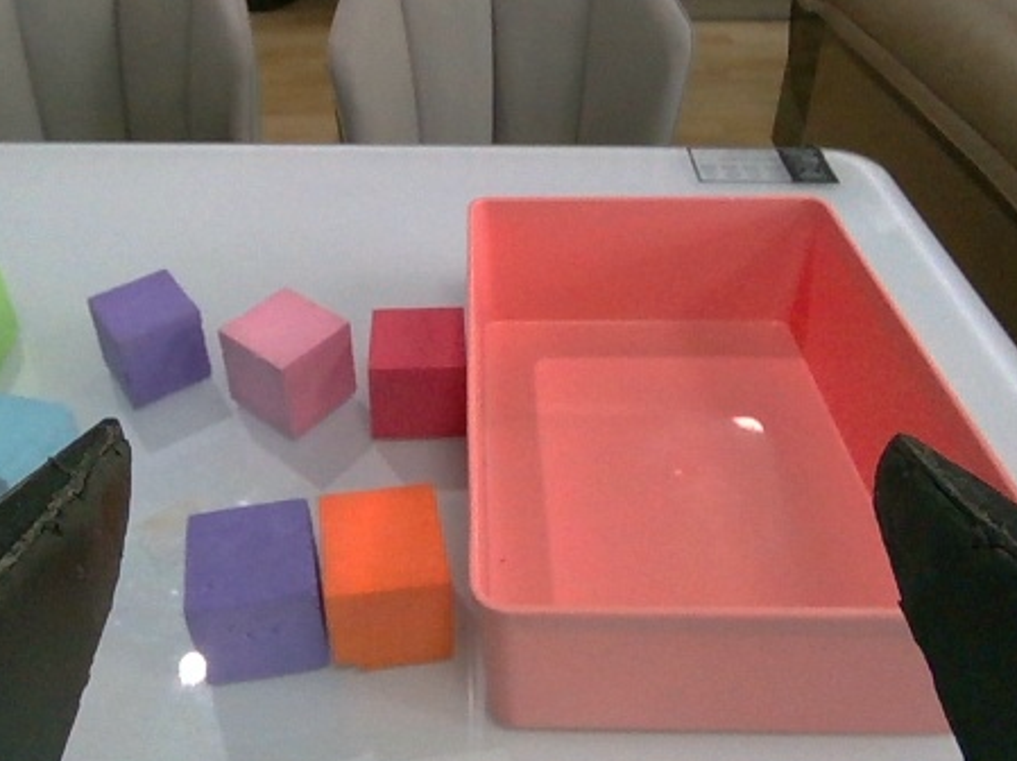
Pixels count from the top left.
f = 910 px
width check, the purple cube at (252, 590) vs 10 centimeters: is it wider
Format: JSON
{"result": false}
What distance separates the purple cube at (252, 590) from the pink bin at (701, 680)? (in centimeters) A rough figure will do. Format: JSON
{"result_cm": 20}
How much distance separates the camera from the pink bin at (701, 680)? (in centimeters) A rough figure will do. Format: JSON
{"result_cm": 39}
